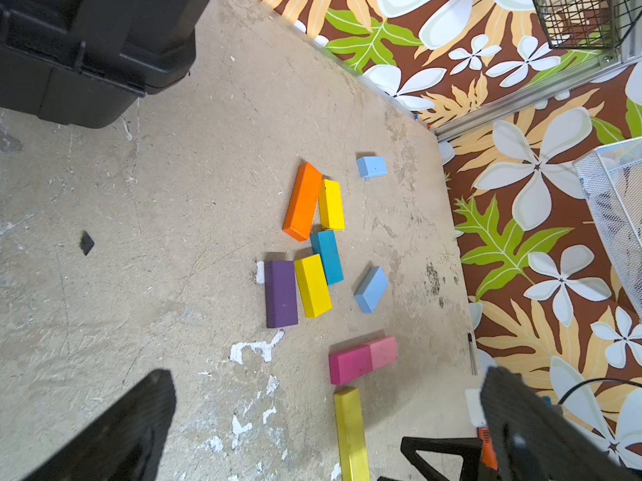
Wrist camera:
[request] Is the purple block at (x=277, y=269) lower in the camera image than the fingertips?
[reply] No.
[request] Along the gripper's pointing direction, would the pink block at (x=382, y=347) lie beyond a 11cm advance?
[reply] yes
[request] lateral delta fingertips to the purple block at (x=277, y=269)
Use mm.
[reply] Roughly 56mm left for the purple block at (x=277, y=269).
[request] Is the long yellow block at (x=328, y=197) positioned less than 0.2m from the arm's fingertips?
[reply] no
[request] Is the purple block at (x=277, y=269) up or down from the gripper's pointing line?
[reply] To aim directly at the purple block at (x=277, y=269), the end effector must shift, in its own frame, down.
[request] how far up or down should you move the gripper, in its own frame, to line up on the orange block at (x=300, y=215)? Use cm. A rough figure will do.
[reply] The up/down offset of the orange block at (x=300, y=215) from the tool axis, in the end effector's frame, is 9cm down.
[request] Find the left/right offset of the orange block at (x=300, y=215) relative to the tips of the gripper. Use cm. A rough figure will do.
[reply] 4cm left to line up with the orange block at (x=300, y=215).
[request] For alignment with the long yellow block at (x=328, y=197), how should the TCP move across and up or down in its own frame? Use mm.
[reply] In the gripper's own frame, pointing the fingers straight at the long yellow block at (x=328, y=197) calls for a shift of 6mm left and 87mm down.
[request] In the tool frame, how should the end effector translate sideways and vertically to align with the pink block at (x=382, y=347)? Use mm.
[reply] To line the gripper up with the pink block at (x=382, y=347) in its own frame, it should move 64mm right and 254mm down.
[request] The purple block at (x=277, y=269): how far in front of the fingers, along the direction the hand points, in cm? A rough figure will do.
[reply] 20cm or so.
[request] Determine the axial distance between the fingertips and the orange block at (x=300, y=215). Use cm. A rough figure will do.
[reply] Around 26cm forward.
